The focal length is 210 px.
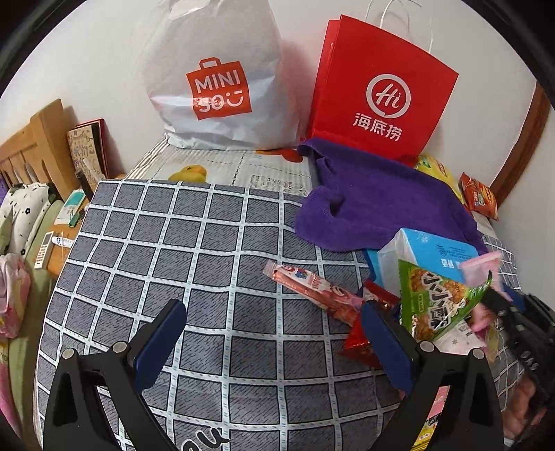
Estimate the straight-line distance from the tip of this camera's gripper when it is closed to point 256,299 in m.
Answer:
0.057

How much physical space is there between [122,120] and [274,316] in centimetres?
61.5

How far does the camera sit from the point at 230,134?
312 millimetres

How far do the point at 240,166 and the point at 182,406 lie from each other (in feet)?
1.018

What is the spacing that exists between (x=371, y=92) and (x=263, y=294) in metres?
0.347

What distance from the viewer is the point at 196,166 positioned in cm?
29.6

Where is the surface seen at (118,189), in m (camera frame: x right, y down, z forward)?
(-0.201, -0.066, 0.217)

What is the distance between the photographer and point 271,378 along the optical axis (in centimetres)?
14.2

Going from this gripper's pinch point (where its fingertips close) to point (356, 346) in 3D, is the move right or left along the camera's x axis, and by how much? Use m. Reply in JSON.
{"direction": "right", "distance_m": 0.063}

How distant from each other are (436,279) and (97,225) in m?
0.347

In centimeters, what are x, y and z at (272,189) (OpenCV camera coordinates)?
(-0.2, -7.0, 28.6)

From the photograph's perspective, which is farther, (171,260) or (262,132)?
(262,132)

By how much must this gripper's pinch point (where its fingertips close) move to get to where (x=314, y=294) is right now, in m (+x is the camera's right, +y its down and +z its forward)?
(0.034, 0.010, 0.042)

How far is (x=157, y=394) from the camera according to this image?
114 mm

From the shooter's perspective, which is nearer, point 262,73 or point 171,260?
point 171,260

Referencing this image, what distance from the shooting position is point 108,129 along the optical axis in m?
0.416

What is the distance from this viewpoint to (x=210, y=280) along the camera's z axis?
188 mm

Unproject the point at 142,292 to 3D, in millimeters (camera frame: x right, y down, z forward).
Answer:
(-122, 49, 166)

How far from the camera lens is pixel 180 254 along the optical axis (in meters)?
0.198

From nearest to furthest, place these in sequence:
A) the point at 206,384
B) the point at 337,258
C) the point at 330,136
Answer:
the point at 206,384 < the point at 337,258 < the point at 330,136

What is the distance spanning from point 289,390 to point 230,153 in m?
0.338

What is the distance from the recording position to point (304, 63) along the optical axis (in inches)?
12.19

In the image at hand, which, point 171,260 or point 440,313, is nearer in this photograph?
point 440,313

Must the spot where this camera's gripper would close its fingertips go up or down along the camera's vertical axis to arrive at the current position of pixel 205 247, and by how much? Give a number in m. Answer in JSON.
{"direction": "up", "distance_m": 0.028}

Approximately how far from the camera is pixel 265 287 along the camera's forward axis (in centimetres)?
19.2

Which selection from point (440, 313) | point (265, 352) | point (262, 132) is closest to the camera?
point (440, 313)

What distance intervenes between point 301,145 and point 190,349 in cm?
32.7
